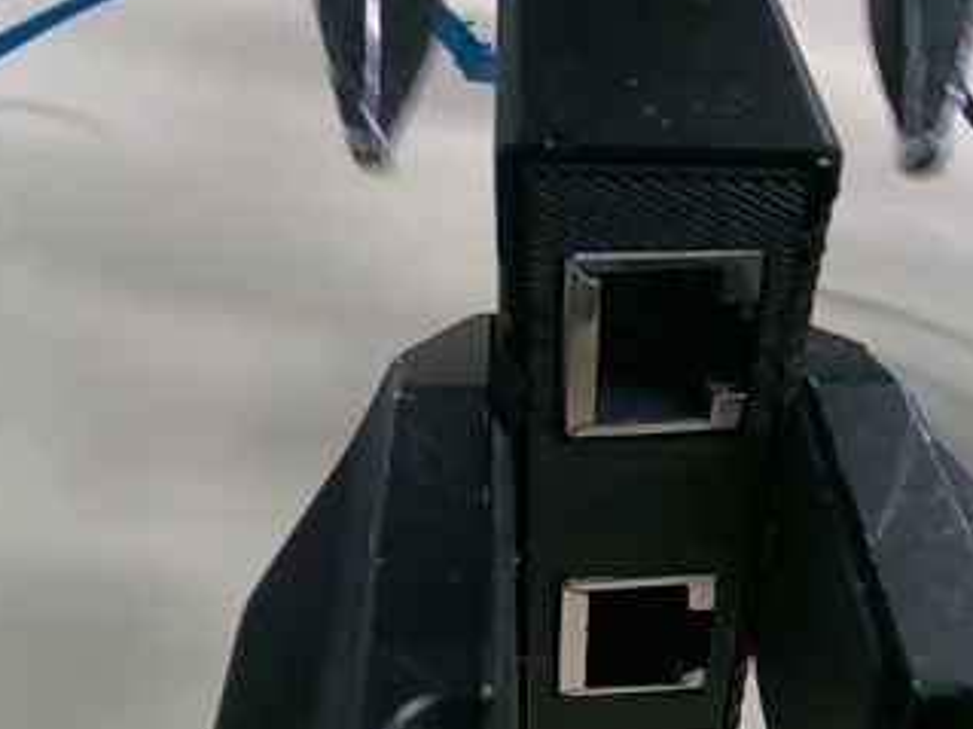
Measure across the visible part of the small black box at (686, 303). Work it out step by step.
True size ≈ 1.9 cm
Edges: (501, 303), (809, 303)
Size in pixels = 809 - 501 = 308 px
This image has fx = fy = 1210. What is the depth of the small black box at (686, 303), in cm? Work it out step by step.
Depth = focal length · true size / size in pixels = 1210 · 1.9 / 308 = 7.5 cm
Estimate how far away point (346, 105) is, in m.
0.121
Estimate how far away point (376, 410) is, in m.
0.079
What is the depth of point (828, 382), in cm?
8.0
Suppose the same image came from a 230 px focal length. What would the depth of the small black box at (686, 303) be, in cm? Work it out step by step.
Depth = focal length · true size / size in pixels = 230 · 1.9 / 308 = 1.4 cm
